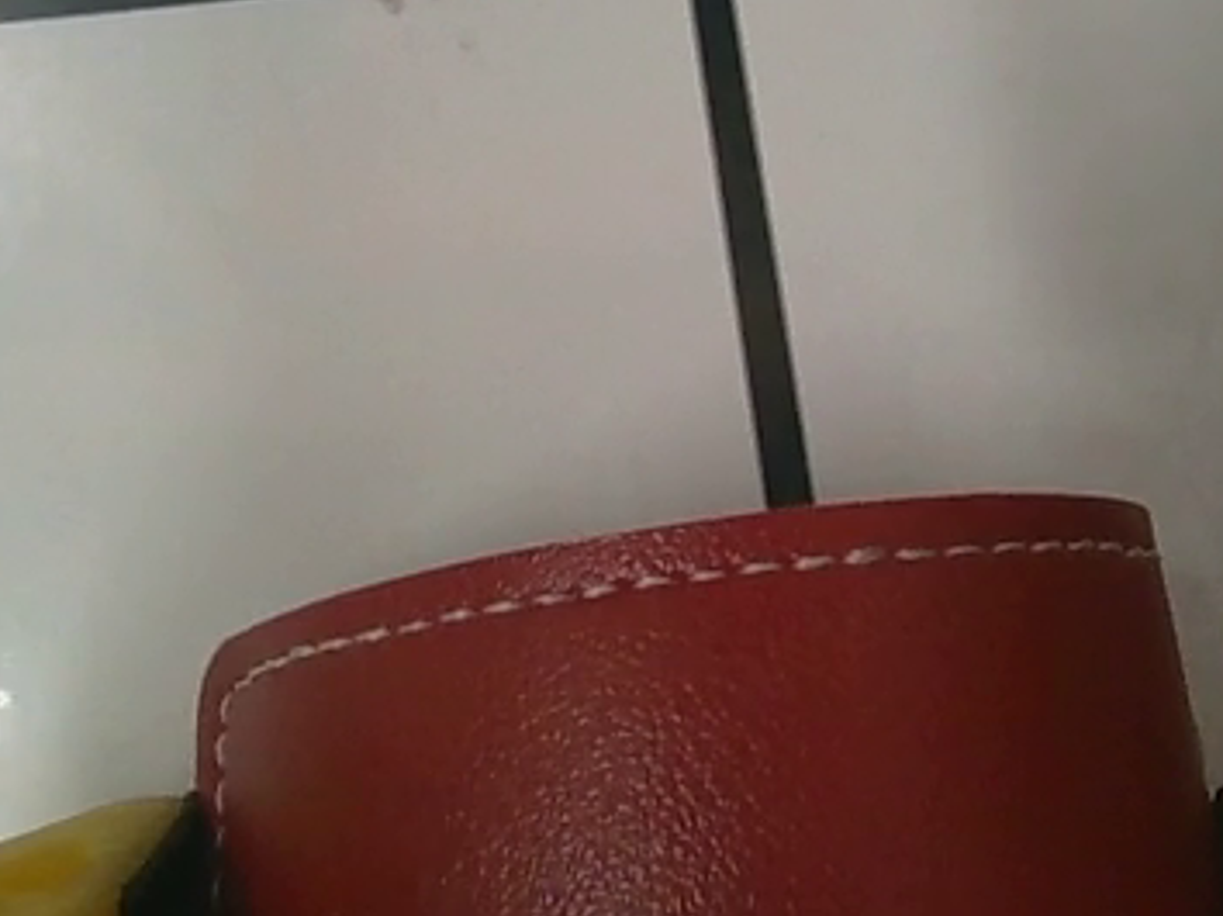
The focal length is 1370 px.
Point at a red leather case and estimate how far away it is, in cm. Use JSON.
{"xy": [737, 855], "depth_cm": 7.0}
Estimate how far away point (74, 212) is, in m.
0.114
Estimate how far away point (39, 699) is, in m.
0.101
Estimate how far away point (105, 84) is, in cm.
11.8
